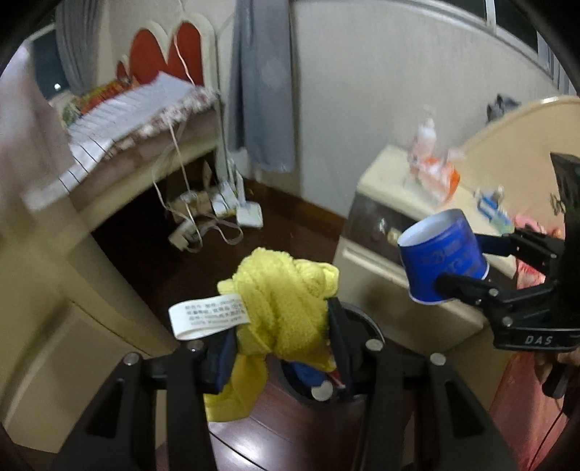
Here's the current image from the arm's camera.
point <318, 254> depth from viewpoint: 88.9 centimeters
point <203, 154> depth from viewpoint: 96.7 centimeters
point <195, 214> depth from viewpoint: 99.3 centimeters
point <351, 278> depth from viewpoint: 54.5 centimeters
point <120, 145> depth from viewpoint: 55.7 centimeters
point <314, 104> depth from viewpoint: 66.0 centimeters
